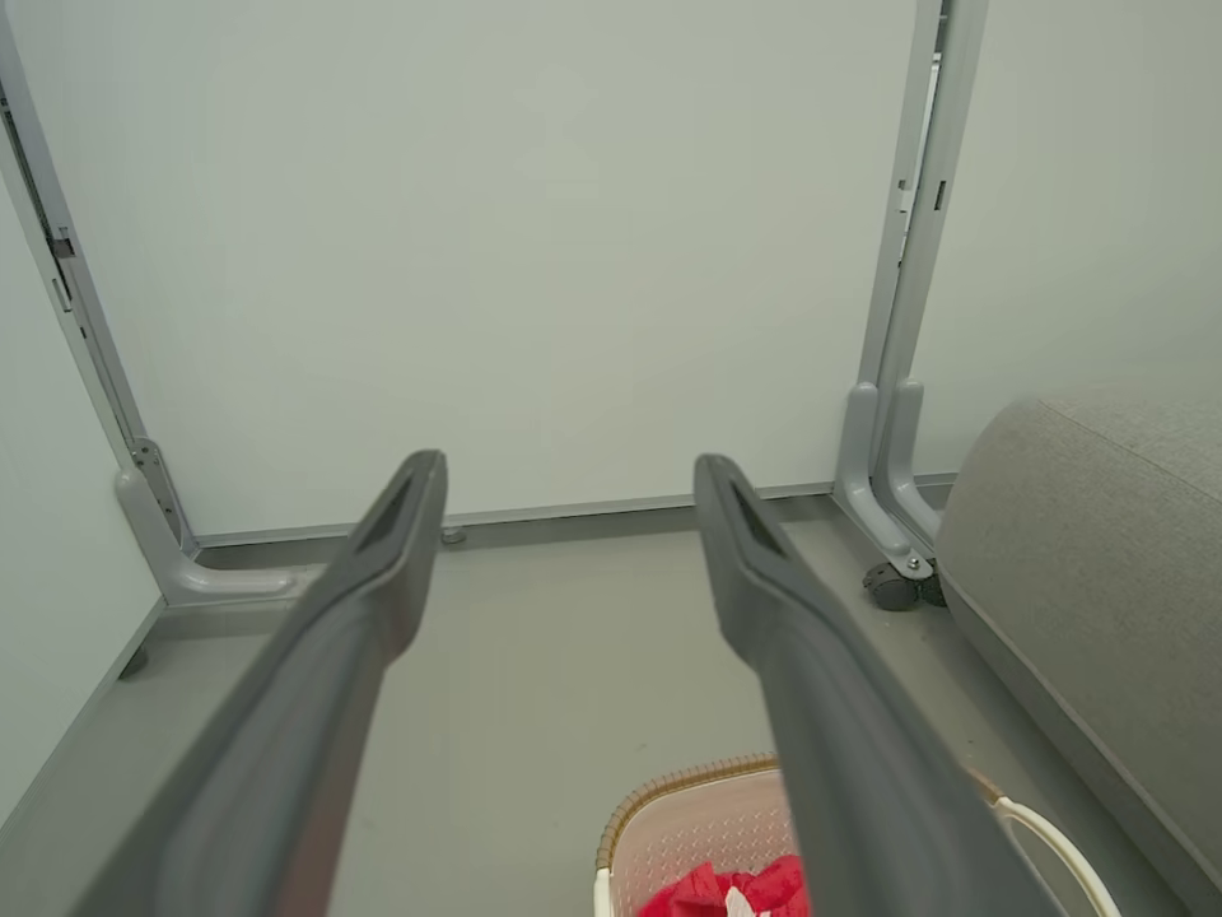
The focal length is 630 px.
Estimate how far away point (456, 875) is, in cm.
54.4
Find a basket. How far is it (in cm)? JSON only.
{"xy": [707, 813], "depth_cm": 46.5}
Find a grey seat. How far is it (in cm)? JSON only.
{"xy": [1153, 539], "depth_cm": 44.7}
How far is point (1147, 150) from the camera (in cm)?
73.7
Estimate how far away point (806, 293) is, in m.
0.791
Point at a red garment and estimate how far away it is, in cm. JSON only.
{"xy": [700, 883], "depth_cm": 41.9}
